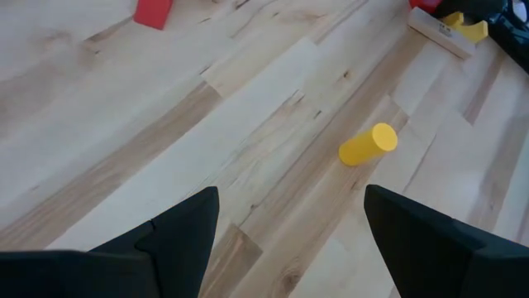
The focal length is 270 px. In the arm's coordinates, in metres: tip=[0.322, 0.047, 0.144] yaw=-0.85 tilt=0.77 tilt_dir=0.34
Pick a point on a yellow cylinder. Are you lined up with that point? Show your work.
Yellow cylinder: pixel (368, 144)
Where the gripper would land if lowered vertically: (222, 227)
Gap right in the image: about 0.127 m
Gap up in the image: about 0.078 m
Image right, in the arm's axes = (cos(yaw), sin(yaw)) = (cos(-0.85), sin(-0.85)) = (0.660, -0.751)
Image up, in the arm's axes = (-sin(yaw), cos(yaw)) = (0.751, 0.660)
Move = gap right * image right + gap up * image up = 0.127 * (0.660, -0.751) + 0.078 * (0.751, 0.660) = (0.142, -0.044) m
Goal = tip + move = (0.322, 0.047) + (0.142, -0.044) = (0.464, 0.003) m
Length of the move = sqrt(0.142^2 + (-0.044)^2) = 0.149 m
Lined up (within 0.02 m)? 0.149 >= 0.02, so no
